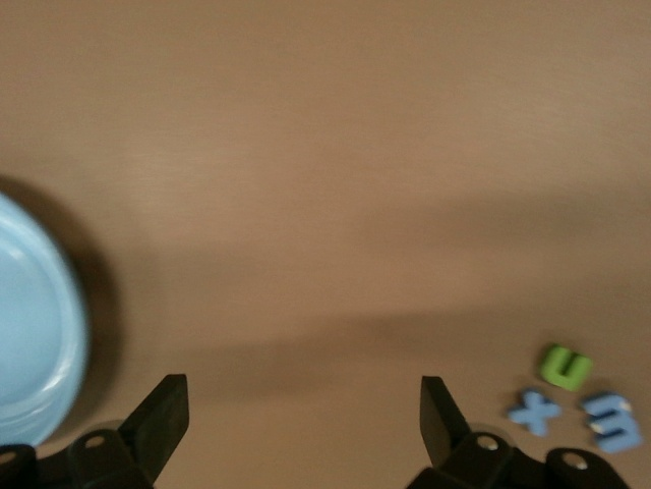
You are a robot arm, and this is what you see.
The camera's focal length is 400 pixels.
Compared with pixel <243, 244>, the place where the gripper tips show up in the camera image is lower.
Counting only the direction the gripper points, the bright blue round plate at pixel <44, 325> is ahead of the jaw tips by 9.8 cm.
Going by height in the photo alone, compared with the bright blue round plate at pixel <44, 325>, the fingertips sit lower.
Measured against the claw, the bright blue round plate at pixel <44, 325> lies left.
